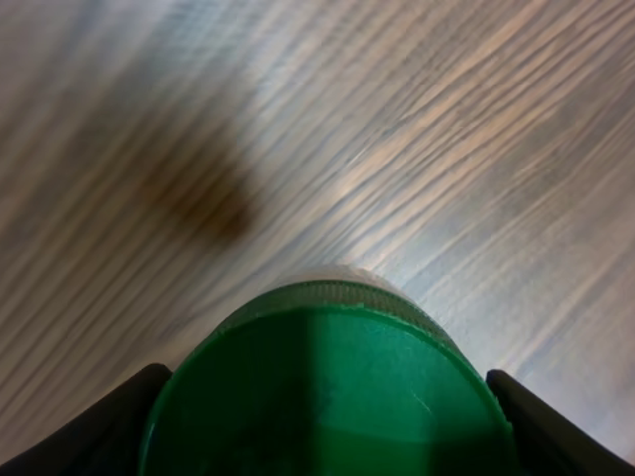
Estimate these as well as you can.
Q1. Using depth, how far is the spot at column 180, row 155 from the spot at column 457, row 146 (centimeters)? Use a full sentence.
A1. The distance of the spot at column 180, row 155 from the spot at column 457, row 146 is about 13.3cm.

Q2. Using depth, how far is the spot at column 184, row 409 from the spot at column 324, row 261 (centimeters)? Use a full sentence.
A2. The distance of the spot at column 184, row 409 from the spot at column 324, row 261 is about 14.6cm.

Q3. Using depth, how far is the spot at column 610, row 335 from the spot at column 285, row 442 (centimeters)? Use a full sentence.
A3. The distance of the spot at column 610, row 335 from the spot at column 285, row 442 is about 29.9cm.

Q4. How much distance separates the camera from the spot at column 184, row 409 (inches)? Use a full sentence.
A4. Seen from the camera, the spot at column 184, row 409 lies at a depth of 2.9in.

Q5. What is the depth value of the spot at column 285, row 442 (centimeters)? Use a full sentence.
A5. The spot at column 285, row 442 is at a depth of 7.4cm.

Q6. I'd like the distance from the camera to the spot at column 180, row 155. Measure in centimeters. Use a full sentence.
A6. The camera sees the spot at column 180, row 155 at a depth of 18.3cm.

